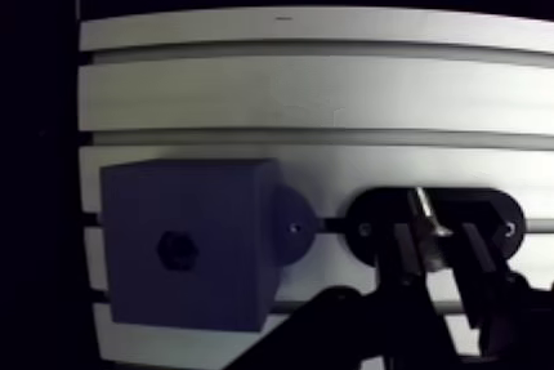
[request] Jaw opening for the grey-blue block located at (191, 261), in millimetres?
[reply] Best guess: 76 mm.
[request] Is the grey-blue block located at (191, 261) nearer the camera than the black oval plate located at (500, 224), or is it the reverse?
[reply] The nearer one is the grey-blue block.
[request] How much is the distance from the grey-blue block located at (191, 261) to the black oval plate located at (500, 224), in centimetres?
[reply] About 16.6 cm, straight-line.
